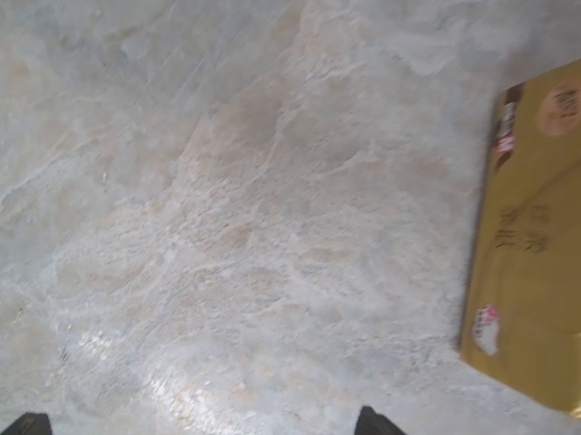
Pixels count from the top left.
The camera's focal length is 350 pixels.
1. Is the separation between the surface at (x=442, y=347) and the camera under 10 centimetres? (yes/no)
No.
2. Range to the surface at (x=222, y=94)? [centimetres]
Estimated at 21.3 centimetres.
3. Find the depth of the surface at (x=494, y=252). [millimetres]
228 millimetres.
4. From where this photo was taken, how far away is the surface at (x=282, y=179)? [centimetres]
The camera is 22.2 centimetres from the surface at (x=282, y=179).
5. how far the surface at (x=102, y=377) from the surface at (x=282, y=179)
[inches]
6.6 inches
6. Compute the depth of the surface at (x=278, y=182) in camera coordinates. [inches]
8.7 inches.
